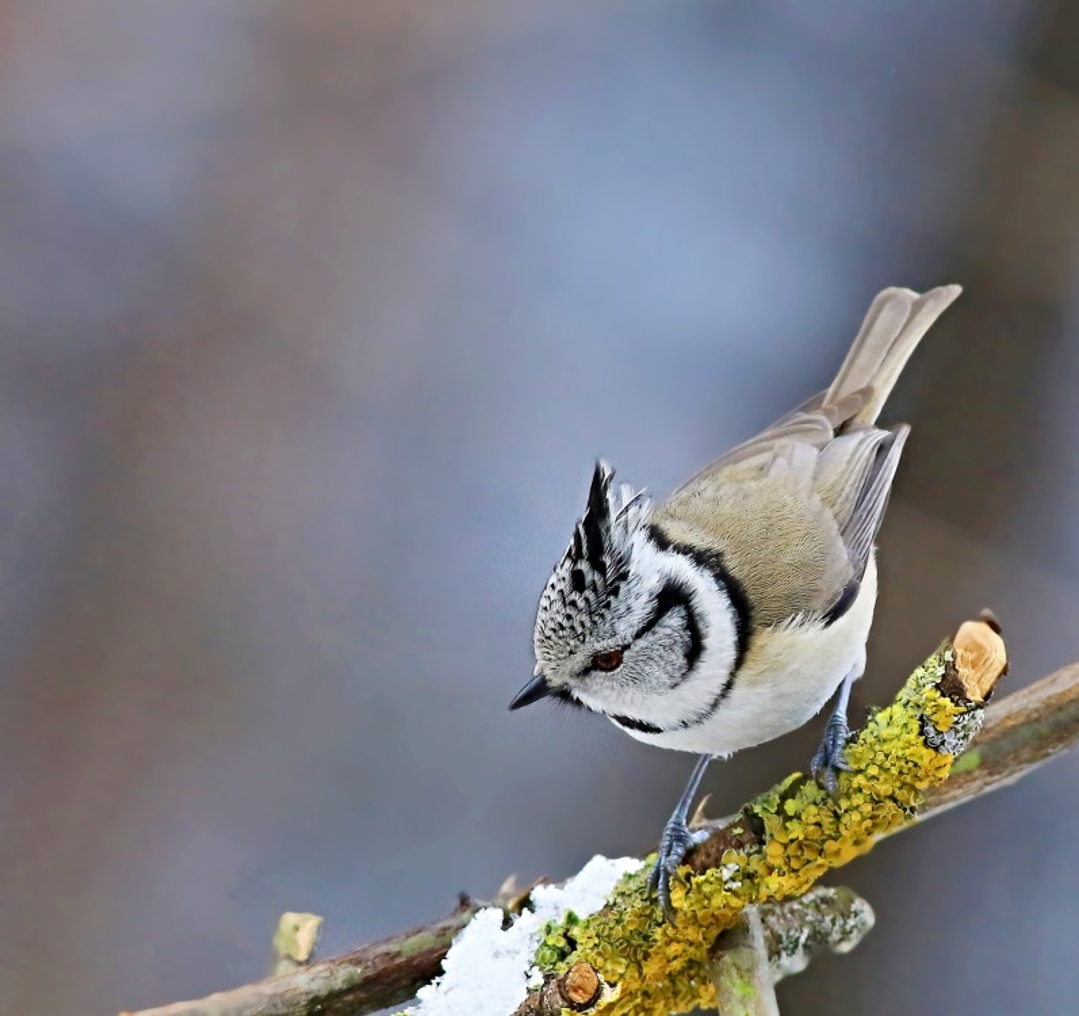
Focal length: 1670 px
Operator: What is the distance between the camera and the spot at x=260, y=764 (cm)? Digits only.
Robot: 33.7
Operator: Camera-to-bird range (cm)? Digits only.
Robot: 27.5
Operator: Please tell me the depth of the spot at x=819, y=585 as seen from the camera. Answer in cm. Digits only.
Robot: 27.9
Operator: What depth would a depth sensor at the camera report for the spot at x=459, y=474 (cm)? Digits only.
Robot: 34.0
Operator: Tell me the distance from the viewpoint to the spot at x=910, y=561. Answer in cm. Digits only.
Robot: 34.3
